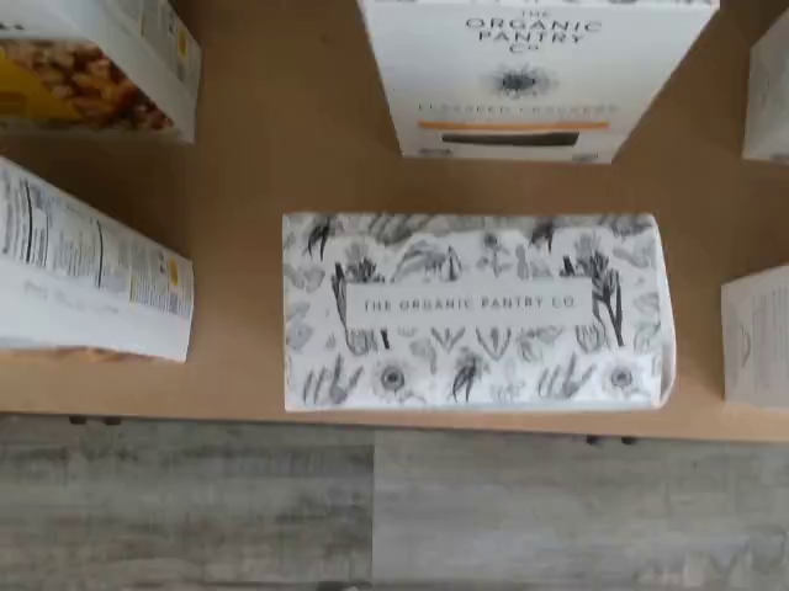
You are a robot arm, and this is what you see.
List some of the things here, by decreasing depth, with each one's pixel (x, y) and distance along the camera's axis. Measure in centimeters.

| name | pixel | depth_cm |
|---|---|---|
| small white box | [755, 309] | 36.6 |
| small white box | [125, 67] | 34.1 |
| small white box | [560, 80] | 31.0 |
| small white box | [72, 276] | 28.4 |
| white patterned box | [395, 312] | 23.4 |

